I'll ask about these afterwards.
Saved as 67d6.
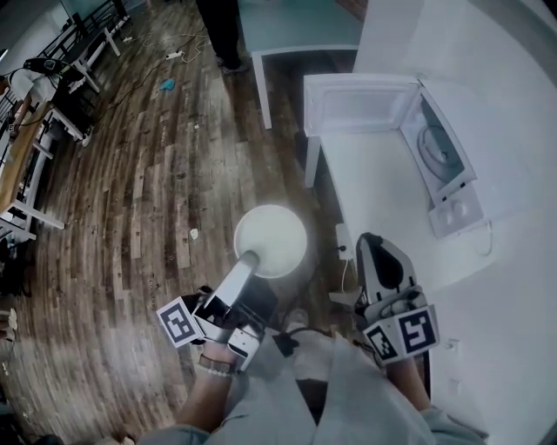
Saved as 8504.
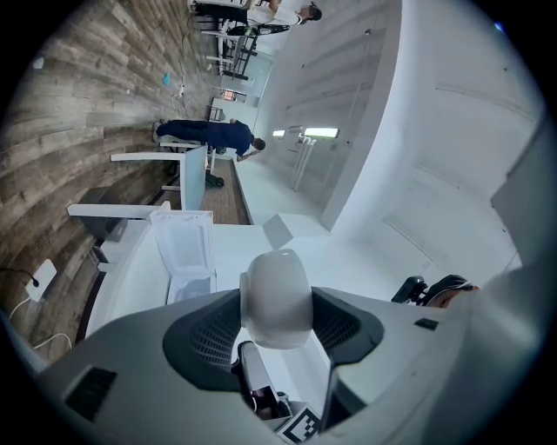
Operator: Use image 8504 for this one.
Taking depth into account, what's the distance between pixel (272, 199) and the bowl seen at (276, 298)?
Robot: 2.11 metres or so.
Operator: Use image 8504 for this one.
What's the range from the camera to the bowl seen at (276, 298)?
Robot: Looks like 0.09 metres.
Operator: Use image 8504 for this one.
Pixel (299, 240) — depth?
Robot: Somewhere near 1.08 metres.
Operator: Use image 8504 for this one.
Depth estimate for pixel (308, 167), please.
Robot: Roughly 3.00 metres from the viewpoint.
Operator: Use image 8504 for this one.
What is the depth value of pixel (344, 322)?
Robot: Roughly 0.06 metres from the viewpoint.
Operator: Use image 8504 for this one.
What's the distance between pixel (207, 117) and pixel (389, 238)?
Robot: approx 6.04 metres
